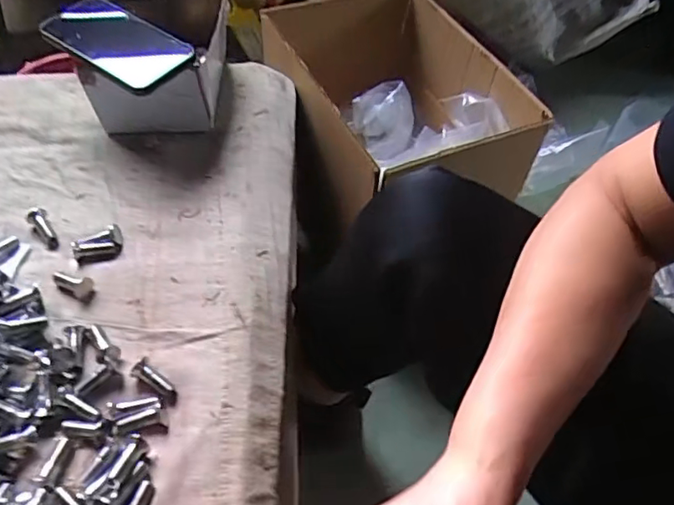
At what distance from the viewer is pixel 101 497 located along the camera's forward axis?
0.390 m

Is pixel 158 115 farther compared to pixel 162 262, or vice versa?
pixel 158 115

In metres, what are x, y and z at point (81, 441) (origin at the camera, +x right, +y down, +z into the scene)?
(-0.187, 0.139, 0.423)

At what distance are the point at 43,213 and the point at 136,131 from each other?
0.449 feet

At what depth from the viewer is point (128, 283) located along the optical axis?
518 mm

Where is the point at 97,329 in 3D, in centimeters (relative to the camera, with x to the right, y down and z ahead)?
(-19.9, 6.3, 47.8)

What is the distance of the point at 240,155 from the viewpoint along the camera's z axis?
2.016 feet

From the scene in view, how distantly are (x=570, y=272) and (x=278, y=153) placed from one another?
38.4 centimetres

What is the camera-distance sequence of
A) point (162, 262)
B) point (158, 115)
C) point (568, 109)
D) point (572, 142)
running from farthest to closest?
point (568, 109), point (572, 142), point (158, 115), point (162, 262)

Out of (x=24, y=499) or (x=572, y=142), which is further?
(x=572, y=142)

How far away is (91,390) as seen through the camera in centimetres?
44.7

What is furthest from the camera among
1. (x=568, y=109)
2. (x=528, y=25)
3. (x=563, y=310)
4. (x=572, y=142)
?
(x=568, y=109)

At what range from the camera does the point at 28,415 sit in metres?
0.431

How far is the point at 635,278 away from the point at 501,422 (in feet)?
0.426

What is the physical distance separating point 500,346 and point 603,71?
3.310 feet

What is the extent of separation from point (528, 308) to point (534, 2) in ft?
2.845

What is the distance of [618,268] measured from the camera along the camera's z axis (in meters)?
0.326

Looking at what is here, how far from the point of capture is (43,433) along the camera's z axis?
0.431 metres

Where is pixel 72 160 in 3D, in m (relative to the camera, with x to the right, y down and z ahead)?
(-0.285, -0.099, 0.623)

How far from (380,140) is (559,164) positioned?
0.922 feet

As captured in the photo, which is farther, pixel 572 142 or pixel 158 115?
pixel 572 142

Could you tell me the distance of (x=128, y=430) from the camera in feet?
1.409

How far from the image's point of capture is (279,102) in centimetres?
69.0
